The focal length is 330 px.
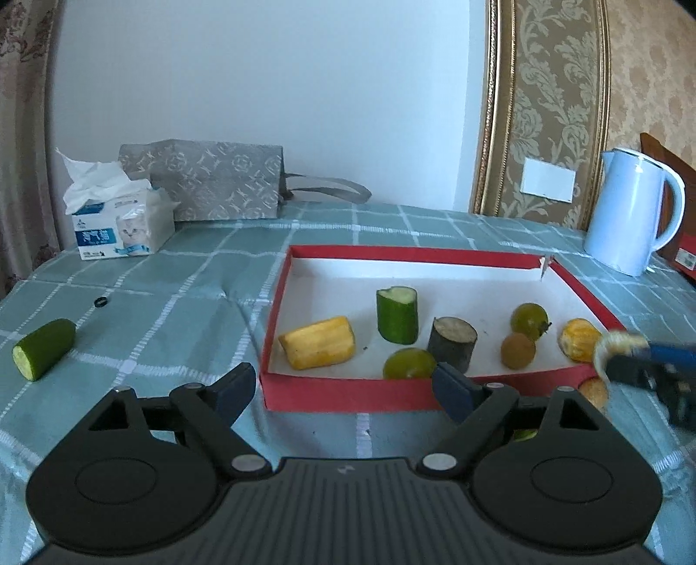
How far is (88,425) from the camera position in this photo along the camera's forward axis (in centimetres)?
6.2

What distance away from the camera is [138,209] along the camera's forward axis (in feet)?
1.12

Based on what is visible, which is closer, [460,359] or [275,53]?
[460,359]

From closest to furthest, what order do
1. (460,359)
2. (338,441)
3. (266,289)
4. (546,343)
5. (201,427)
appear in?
(201,427), (338,441), (460,359), (546,343), (266,289)

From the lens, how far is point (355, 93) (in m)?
0.66

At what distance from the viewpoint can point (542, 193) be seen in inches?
27.19

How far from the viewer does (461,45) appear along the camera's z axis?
597mm

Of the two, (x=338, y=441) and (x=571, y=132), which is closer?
(x=338, y=441)

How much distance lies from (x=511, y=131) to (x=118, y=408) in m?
0.82

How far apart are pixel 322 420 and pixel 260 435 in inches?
1.53

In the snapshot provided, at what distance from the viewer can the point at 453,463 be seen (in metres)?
0.06

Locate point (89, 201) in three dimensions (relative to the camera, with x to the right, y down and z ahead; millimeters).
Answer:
(-343, -119, 326)

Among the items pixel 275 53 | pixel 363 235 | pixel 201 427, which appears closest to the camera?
pixel 201 427

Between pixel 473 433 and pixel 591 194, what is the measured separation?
3.092 ft

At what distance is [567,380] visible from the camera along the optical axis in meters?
0.19

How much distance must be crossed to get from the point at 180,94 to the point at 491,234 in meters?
0.78

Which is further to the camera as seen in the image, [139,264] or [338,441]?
[139,264]

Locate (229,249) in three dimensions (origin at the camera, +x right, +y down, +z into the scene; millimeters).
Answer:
(-148, -52, 398)

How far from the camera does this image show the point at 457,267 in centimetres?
35.0

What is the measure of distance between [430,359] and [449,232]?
0.37 meters

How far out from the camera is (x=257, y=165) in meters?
0.47

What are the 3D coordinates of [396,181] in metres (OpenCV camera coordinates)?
(0.126, -0.268, 0.767)

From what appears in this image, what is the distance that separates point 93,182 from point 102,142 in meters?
0.56
